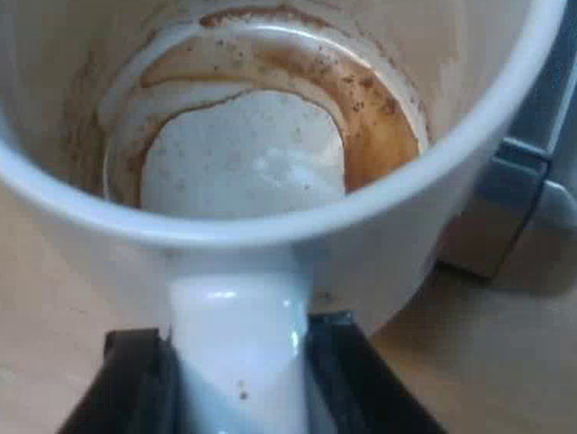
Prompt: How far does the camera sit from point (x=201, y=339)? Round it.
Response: ~11 centimeters

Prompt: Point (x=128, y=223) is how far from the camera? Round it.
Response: ~10 centimeters

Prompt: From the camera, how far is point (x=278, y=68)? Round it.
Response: ~18 centimeters

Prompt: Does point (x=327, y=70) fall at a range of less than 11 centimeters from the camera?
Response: no

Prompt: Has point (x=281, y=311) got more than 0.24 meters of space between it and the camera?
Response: no

